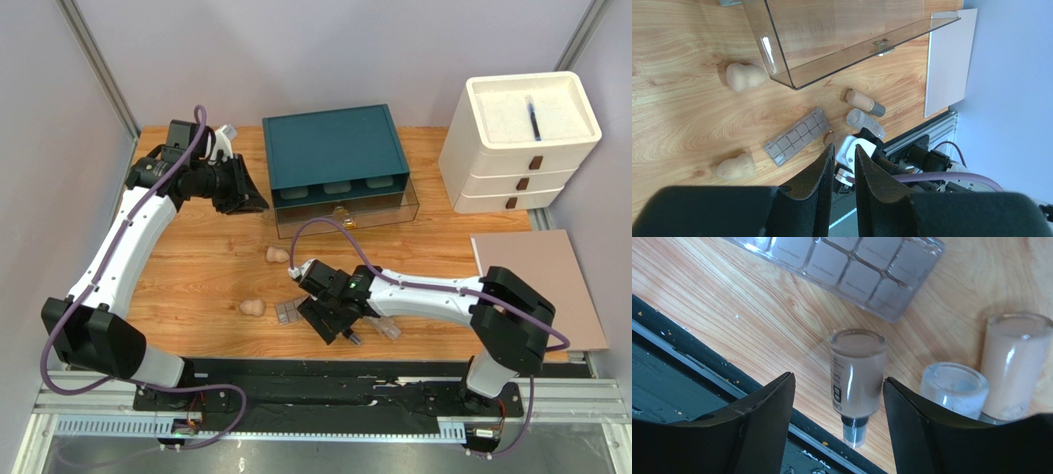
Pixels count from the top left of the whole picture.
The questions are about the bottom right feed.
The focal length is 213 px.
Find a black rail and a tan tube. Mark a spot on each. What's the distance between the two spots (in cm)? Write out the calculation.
Black rail: at (681, 361), depth ≈ 17.8 cm
Tan tube: at (858, 372), depth ≈ 12.9 cm
Gap across the image ≈ 14.5 cm
Depth gap = 17.8 − 12.9 = 4.9 cm
Straight-line distance = √(gap across the image² + depth gap²) = √(14.5² + 4.9²) = 15.3 cm
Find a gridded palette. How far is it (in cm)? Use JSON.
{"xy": [845, 267], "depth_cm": 11.9}
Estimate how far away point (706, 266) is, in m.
0.133
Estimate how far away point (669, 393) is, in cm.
18.6
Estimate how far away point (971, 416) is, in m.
0.140
